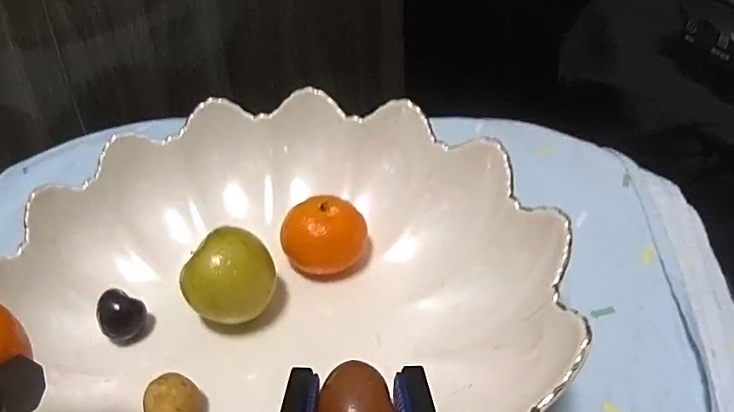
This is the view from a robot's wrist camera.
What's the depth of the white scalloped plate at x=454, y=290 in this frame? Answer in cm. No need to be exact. About 26 centimeters.
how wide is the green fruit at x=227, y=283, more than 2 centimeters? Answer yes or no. Yes.
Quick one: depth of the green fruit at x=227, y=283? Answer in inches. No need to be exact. About 9 inches.
